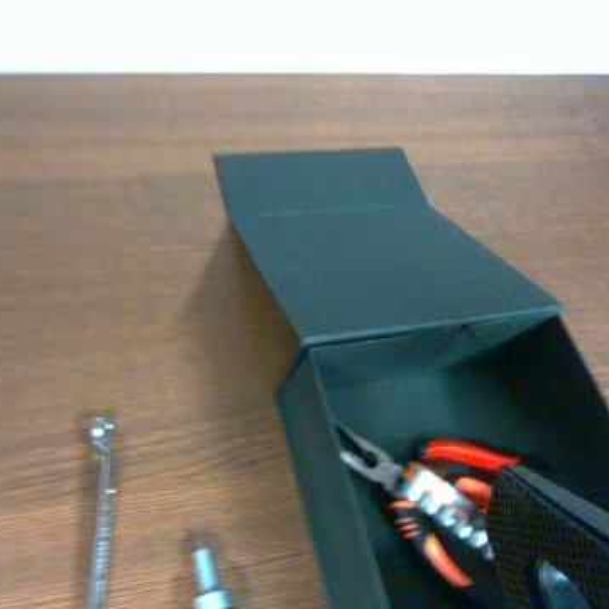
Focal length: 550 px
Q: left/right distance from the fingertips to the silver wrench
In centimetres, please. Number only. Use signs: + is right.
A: -8.8
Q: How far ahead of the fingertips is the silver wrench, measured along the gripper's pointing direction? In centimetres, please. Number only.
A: 22.5
